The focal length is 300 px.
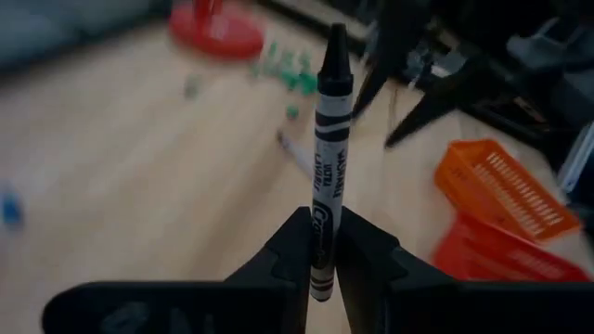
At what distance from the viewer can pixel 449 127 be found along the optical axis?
0.547 meters

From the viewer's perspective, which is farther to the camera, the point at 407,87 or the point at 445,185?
the point at 407,87

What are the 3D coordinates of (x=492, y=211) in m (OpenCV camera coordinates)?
(0.228, 0.049, 0.351)

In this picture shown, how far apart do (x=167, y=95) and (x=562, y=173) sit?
2.221 ft

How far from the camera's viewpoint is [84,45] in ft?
1.171

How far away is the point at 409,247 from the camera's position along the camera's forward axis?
324mm

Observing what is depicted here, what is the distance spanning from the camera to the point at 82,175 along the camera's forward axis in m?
0.258

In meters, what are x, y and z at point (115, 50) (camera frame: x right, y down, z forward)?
(-0.239, -0.155, 0.387)

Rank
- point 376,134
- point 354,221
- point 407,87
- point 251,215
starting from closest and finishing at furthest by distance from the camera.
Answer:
point 354,221
point 251,215
point 376,134
point 407,87

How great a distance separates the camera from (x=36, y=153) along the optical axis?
258 mm

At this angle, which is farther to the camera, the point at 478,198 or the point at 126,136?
the point at 478,198

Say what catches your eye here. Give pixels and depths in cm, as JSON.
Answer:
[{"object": "grey crayon", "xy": [331, 139], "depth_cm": 7.4}]

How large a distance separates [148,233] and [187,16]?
14.06 inches

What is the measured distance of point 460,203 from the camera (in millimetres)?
388

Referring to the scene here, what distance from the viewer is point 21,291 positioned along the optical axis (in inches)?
7.58

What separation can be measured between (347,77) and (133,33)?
1.525 ft

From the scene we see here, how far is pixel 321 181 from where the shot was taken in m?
0.080

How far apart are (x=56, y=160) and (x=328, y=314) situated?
0.268 m
